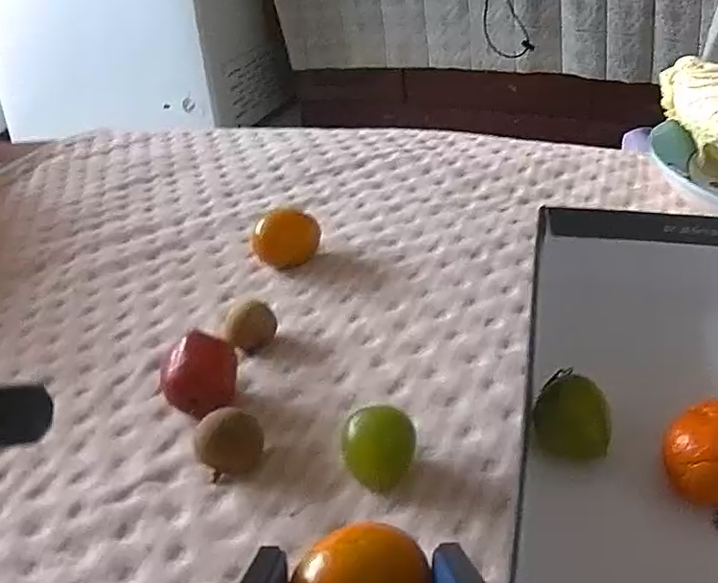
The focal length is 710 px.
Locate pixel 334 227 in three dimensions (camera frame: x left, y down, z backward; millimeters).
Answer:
(15, -39, -436)

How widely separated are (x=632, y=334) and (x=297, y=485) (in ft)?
0.54

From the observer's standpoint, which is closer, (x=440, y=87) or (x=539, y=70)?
(x=539, y=70)

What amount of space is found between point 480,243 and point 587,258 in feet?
0.25

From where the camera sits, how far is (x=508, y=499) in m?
0.24

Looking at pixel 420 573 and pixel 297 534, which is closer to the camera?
pixel 420 573

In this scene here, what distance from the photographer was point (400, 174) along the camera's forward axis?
19.57 inches

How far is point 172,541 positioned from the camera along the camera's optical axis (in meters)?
0.24

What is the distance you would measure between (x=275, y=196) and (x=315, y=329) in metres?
0.17

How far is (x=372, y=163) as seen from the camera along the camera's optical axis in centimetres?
51.7

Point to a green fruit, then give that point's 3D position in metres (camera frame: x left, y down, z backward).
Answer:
[378,447], at (-0.007, 0.054, -0.244)

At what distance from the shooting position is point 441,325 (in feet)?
1.10

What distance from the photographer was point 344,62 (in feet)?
6.21

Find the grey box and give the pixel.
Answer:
[534,469]

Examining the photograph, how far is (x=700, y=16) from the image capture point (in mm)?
1438

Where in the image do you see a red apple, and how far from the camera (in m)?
(199, 371), 0.285 m

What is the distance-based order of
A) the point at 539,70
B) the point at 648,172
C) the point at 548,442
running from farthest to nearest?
the point at 539,70 → the point at 648,172 → the point at 548,442

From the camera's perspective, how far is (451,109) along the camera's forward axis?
182.7 centimetres

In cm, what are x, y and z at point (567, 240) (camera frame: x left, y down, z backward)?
(-10.3, -2.7, -34.3)

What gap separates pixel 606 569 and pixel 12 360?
305mm
